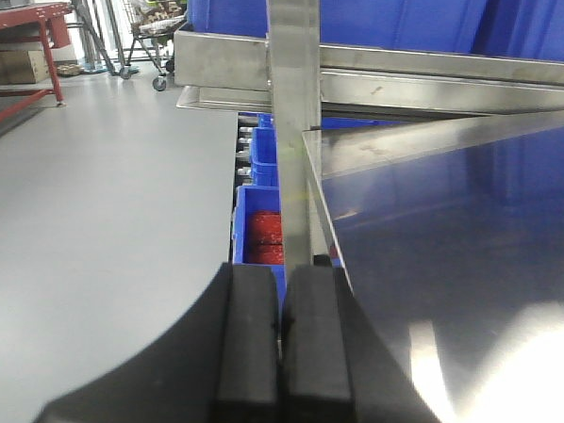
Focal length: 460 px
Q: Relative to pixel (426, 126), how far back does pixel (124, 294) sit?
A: 839 mm
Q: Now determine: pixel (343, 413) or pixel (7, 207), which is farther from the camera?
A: pixel (7, 207)
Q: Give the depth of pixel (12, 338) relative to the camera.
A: 1291 mm
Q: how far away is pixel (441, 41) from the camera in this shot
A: 727 mm
